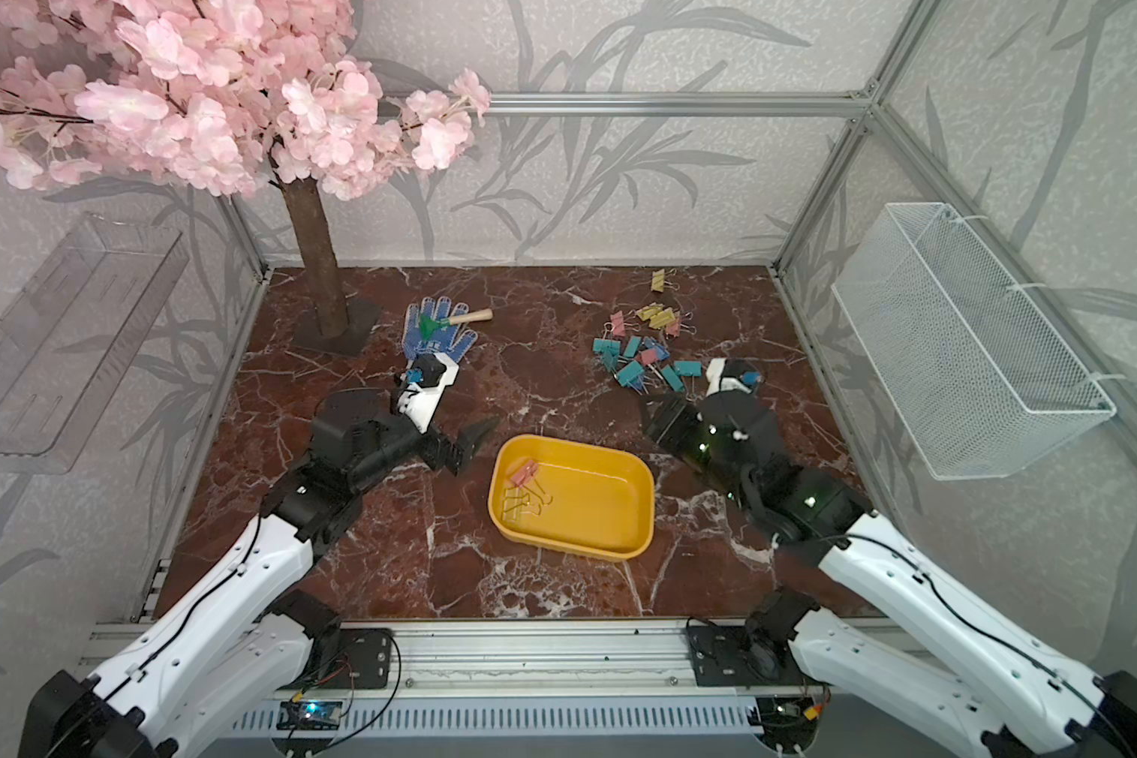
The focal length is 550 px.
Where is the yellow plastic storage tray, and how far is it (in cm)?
(606, 497), 89.8 cm
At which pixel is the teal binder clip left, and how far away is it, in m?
(609, 351), 1.028 m
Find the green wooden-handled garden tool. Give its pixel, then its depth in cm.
(429, 325), 111.6 cm
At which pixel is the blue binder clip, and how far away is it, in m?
(649, 344), 1.057 m
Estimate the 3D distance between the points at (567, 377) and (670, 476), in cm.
25.0
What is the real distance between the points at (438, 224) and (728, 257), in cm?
66.9
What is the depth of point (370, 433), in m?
0.584
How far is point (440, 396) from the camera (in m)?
0.647
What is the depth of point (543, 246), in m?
1.247
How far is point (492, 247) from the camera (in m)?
1.247
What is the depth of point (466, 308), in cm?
115.5
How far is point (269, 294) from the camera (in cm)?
118.9
